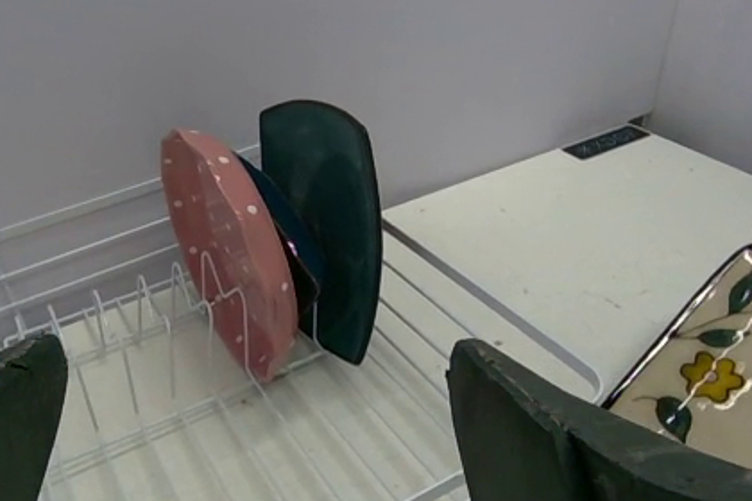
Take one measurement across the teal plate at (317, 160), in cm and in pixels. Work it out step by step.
Actual size ≈ 19.0 cm
Edge pixels: (308, 100), (347, 360)
Apparent size = sqrt((347 - 308)^2 + (360 - 100)^2) = 263 px
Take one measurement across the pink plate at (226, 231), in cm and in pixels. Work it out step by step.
Actual size ≈ 17.4 cm
Edge pixels: (181, 131), (282, 366)
Apparent size = sqrt((282 - 181)^2 + (366 - 131)^2) = 256 px
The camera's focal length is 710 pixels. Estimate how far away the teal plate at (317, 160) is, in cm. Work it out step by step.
Distance = focal length * actual size / apparent size = 710 * 19.0 / 263 = 51.3 cm
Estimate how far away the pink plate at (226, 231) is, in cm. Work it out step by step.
Distance = focal length * actual size / apparent size = 710 * 17.4 / 256 = 48.3 cm
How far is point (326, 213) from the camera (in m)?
0.509
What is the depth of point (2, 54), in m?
0.509
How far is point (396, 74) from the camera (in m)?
0.670
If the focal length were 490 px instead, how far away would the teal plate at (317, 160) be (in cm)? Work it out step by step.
Distance = focal length * actual size / apparent size = 490 * 19.0 / 263 = 35.4 cm
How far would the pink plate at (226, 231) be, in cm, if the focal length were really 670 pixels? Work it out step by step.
Distance = focal length * actual size / apparent size = 670 * 17.4 / 256 = 45.5 cm
